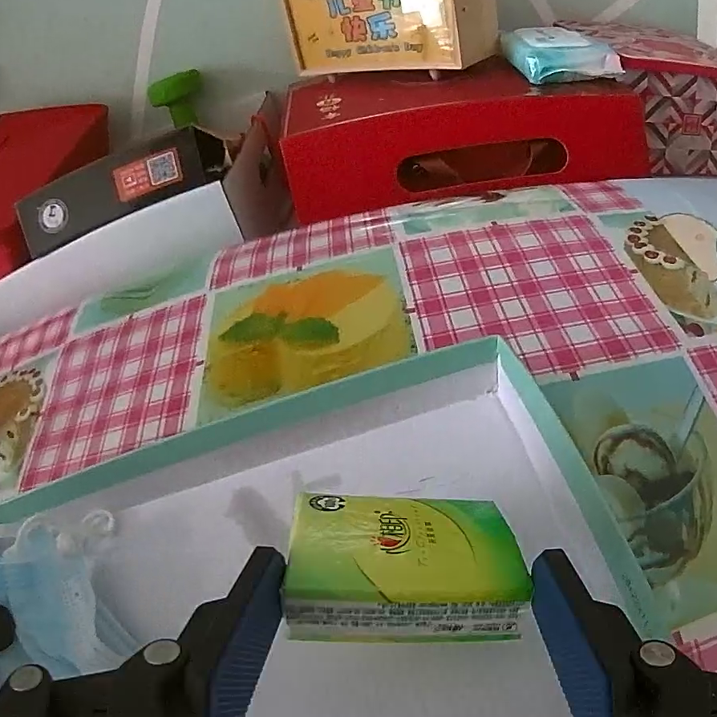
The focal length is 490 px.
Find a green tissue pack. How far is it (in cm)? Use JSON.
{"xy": [374, 568], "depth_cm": 11.3}
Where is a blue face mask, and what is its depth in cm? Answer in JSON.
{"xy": [35, 571], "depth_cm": 14.8}
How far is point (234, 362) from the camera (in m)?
0.245
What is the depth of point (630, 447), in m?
0.183
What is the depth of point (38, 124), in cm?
40.1
